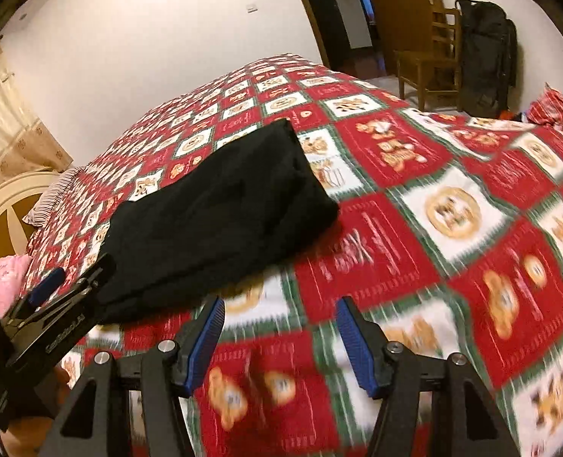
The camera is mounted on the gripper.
<question>What's nearer the camera in this picture, the spot at [464, 318] or the spot at [406, 80]? Reply in plain English.</question>
<answer>The spot at [464, 318] is nearer.</answer>
<question>does the spot at [446, 112] sit further than 0.6m away from the lens
Yes or no?</question>
<answer>yes</answer>
<question>Camera-wise, the spot at [461, 207] or the spot at [357, 122], which is closer? Reply in plain English.</question>
<answer>It's the spot at [461, 207].</answer>
<question>The spot at [222, 291] vs the spot at [448, 336]: is the first one farther from the camera? Yes or no?</question>
<answer>yes</answer>
